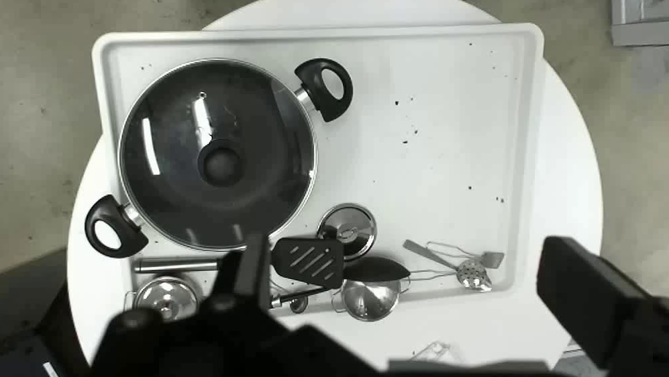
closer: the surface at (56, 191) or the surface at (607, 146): surface at (56, 191)
